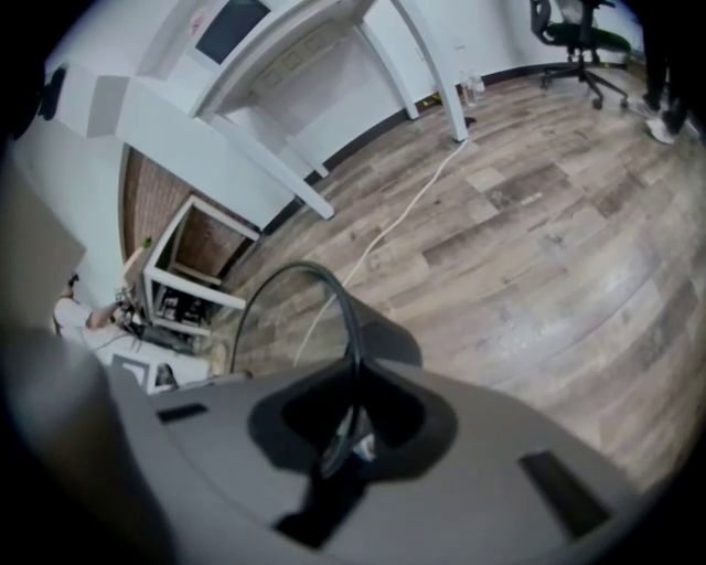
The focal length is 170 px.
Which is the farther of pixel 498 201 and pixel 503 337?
pixel 498 201

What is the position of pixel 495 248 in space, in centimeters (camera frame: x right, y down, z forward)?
(37.4, -7.6, 36.6)

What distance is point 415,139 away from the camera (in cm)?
72.6

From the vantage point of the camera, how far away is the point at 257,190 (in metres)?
0.952

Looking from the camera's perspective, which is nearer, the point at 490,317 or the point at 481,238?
the point at 490,317

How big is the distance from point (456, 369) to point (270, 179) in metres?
1.313

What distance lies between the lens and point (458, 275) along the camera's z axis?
40.5 cm

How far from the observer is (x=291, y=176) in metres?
0.628

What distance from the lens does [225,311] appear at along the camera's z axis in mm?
1373

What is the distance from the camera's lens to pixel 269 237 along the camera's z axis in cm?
128.3

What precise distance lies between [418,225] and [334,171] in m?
0.881

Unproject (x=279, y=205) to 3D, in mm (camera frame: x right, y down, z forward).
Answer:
(-574, -524, 1094)

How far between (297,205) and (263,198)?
25.4 centimetres

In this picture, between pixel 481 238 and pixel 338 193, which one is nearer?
pixel 481 238

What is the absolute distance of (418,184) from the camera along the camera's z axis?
1.960 feet

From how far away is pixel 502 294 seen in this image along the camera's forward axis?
32.4 centimetres

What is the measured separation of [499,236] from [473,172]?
0.293 metres

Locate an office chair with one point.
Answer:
[573,33]
